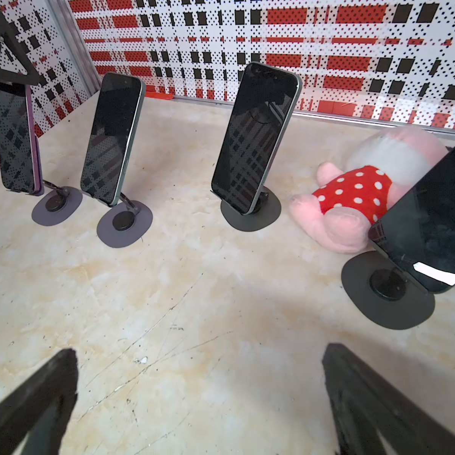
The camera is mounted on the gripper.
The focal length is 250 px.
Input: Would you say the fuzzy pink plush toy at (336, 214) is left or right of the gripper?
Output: Right
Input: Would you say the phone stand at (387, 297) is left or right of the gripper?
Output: Right
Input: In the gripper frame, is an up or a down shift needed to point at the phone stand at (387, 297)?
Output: Down
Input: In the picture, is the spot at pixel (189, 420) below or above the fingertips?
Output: Below
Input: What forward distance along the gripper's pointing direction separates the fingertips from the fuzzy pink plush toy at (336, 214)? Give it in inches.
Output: About 6.5 in
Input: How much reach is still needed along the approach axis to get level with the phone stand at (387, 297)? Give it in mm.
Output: About 140 mm
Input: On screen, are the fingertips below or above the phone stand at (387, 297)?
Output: Below
